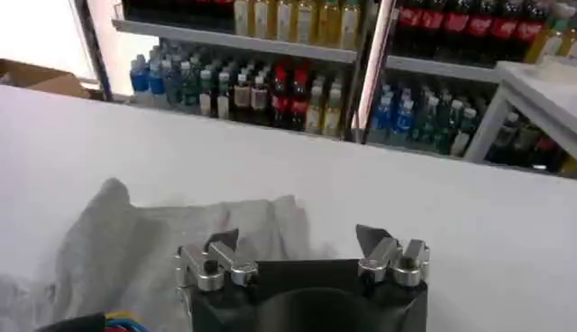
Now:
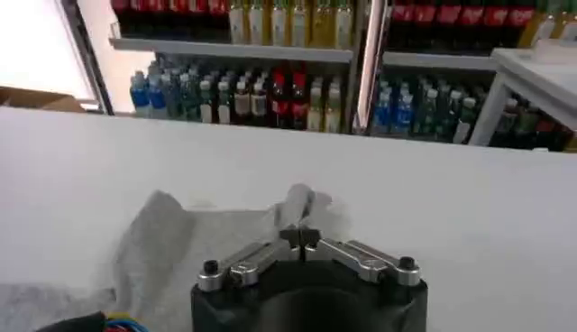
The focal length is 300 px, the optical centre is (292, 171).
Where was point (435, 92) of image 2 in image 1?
[437, 100]
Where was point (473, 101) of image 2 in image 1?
[474, 112]
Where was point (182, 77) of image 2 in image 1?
[183, 64]
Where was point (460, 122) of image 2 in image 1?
[459, 132]
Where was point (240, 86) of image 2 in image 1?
[241, 78]
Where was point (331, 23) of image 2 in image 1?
[337, 21]
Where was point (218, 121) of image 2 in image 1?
[217, 112]
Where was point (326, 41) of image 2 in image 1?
[331, 39]
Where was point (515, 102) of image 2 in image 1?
[516, 116]
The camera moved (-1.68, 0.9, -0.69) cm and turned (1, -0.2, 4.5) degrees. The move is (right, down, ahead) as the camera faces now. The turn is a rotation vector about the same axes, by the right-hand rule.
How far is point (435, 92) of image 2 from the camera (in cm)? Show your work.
Same point in image 1: (437, 100)
Lens distortion: small
With the camera's turn undone = (437, 100) rotated by (-1, 0.2, -4.5) degrees = (432, 94)
Parallax in x = 432 − 435 = -3 px, too small to triangulate
Depth ≈ 105.5 cm
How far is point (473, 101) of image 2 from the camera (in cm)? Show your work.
Same point in image 1: (474, 112)
Lens distortion: small
With the camera's turn undone = (474, 112) rotated by (-1, 0.2, -4.5) degrees = (470, 103)
Parallax in x = 470 − 473 = -3 px, too small to triangulate
Depth ≈ 105.0 cm
